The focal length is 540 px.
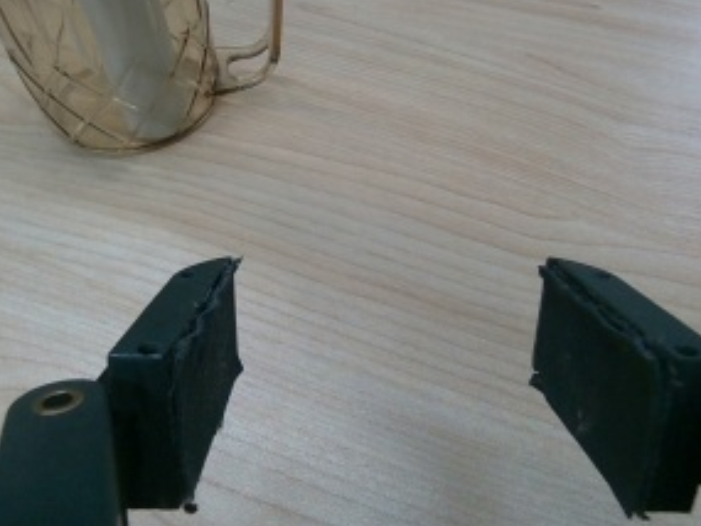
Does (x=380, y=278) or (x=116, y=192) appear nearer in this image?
(x=380, y=278)

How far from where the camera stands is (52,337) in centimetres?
15.6

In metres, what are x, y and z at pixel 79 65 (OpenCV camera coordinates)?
(-0.089, -0.066, 0.174)

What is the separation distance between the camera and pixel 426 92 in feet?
0.749

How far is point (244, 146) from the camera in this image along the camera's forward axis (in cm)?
20.7

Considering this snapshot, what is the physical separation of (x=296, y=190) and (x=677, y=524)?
0.145 m

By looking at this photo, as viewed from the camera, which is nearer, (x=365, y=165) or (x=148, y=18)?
(x=148, y=18)

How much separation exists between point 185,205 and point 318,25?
0.126 meters

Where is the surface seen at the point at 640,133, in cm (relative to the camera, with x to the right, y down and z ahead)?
(11.5, -5.1, 21.3)

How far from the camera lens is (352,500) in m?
0.131

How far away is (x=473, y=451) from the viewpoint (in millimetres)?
139

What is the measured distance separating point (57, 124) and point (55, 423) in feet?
0.560

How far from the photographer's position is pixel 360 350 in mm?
155

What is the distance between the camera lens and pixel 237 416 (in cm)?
14.3

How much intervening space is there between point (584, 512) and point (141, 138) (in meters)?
0.187

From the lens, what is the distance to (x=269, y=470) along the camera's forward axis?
13.5cm

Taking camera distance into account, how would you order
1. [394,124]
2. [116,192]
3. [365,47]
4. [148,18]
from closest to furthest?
1. [148,18]
2. [116,192]
3. [394,124]
4. [365,47]

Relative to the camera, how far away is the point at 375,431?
0.142 m

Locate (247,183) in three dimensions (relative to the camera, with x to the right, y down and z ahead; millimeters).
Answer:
(-38, -29, 195)

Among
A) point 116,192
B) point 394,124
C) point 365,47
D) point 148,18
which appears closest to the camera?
point 148,18

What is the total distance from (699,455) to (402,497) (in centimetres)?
7.7
